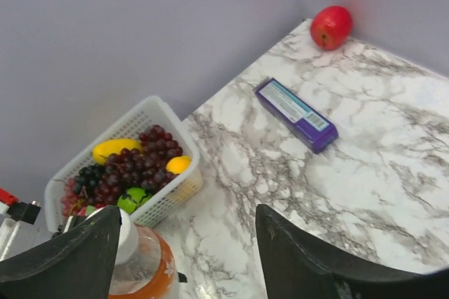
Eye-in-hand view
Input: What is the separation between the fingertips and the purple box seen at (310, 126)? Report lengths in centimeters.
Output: approx 44.3 cm
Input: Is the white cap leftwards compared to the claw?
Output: yes
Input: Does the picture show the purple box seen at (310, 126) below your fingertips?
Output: No.
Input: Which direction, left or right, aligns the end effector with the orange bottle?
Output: Left, I think.
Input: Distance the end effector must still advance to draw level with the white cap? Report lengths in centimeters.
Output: It's 0.6 cm.
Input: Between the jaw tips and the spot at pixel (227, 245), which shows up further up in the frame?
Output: In the frame, the jaw tips appear further up.
